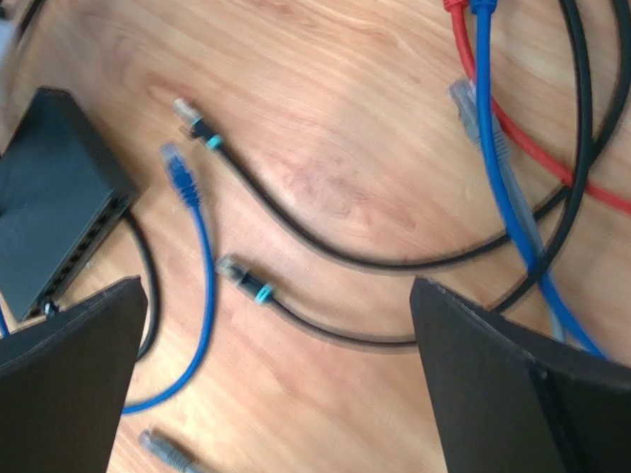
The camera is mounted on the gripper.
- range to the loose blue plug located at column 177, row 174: 29.4 centimeters
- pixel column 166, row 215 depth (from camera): 31.1 centimeters
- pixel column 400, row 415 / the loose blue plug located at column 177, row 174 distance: 20.0 centimeters
